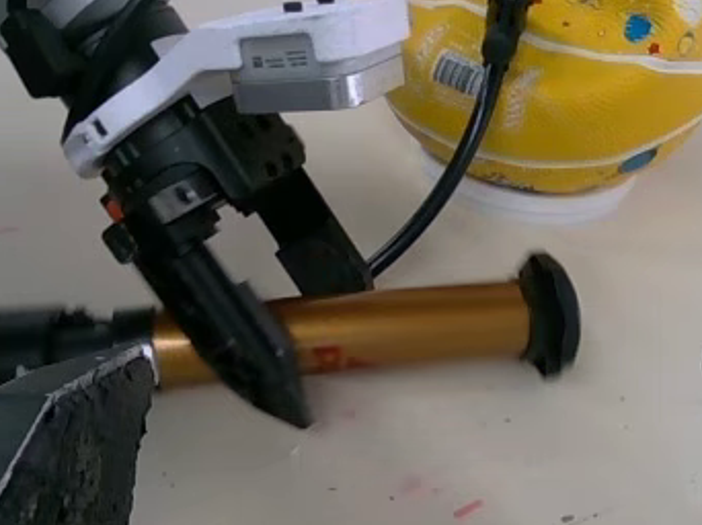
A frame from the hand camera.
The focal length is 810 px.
How much more remote from the camera is the point at <290, 83> than the point at <9, 443>? Reply in plain English.
Around 165 mm, I think.
distance camera the point at <173, 251>
Reply in plain English.
Looks like 249 mm.
Please compute the straight-line distance between the point at <183, 39> and the thin black hose located at <466, 140>. Reply in plain English.
132 mm or so.
Using depth, how far is the point at <208, 42> from the point at <290, 83>? Reply in plain English.
Roughly 25 mm.
Is distance camera to the point at <183, 39> smaller than 400 mm? Reply YES or NO.
YES
Check the photo: how much farther is the point at <487, 181> than the point at <208, 42>? Reply in plain English.
Estimated 150 mm.
Quick one: depth of the thin black hose located at <466, 140>? Reply in plain English.
324 mm or so.
